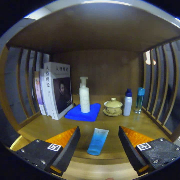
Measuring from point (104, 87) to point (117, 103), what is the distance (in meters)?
0.14

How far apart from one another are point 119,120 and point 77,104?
26.4 centimetres

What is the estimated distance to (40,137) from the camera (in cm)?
19.3

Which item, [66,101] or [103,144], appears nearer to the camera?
[103,144]

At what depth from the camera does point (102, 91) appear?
43.9 cm

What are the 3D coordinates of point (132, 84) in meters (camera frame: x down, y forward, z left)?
(-0.039, 0.403, -0.228)

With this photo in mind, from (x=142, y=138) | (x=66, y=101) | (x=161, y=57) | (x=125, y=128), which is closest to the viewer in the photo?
(x=142, y=138)

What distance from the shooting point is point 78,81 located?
44.3 centimetres

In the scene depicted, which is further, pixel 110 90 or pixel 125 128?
pixel 110 90

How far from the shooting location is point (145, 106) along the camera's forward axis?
1.143 ft

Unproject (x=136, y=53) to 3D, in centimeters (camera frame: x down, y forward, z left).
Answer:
(-24.0, 35.9, -25.1)

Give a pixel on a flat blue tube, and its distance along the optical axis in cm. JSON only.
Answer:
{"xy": [97, 141], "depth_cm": 16.7}

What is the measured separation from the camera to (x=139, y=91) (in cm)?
32.0

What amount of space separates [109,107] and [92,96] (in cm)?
15.2

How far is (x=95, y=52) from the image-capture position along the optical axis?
1.298 feet

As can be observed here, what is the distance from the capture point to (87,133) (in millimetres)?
237

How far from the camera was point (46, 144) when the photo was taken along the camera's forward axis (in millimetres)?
66

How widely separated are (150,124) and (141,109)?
12.1 cm
